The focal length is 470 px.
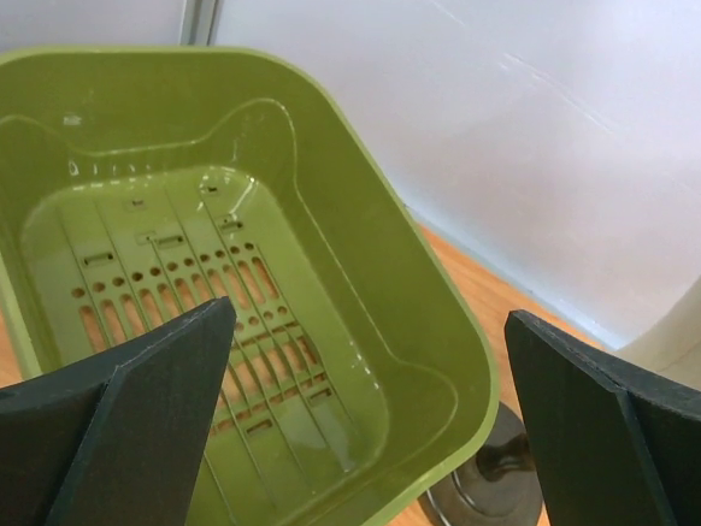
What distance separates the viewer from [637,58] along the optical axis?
435mm

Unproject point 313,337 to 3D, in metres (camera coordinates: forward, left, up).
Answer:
(0.469, 0.036, -0.074)

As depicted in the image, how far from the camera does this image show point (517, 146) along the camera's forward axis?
0.544 m

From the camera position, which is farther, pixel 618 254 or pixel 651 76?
pixel 618 254

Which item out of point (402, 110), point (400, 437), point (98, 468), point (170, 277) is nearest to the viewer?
point (98, 468)

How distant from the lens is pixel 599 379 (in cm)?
8.9

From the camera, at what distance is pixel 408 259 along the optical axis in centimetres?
40.3

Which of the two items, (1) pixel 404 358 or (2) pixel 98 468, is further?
(1) pixel 404 358

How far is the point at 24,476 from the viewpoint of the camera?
0.064 metres

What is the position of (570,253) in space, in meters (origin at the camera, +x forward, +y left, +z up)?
(0.617, -0.296, 0.013)

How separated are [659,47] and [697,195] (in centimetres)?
17.6

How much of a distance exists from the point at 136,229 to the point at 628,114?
511mm

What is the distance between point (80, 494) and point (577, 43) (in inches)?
20.59

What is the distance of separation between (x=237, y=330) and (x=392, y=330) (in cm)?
14.3

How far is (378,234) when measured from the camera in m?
0.425

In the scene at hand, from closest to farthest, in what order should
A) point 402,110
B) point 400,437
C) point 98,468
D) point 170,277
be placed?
1. point 98,468
2. point 400,437
3. point 170,277
4. point 402,110

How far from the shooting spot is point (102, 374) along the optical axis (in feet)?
0.290

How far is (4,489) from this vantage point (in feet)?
0.206

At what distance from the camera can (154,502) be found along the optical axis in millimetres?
101

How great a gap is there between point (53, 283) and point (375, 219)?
0.921 feet

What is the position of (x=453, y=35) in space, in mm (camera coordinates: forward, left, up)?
(491, -110, 242)

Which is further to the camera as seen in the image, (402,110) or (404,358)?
(402,110)

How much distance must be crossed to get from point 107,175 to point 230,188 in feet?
0.397
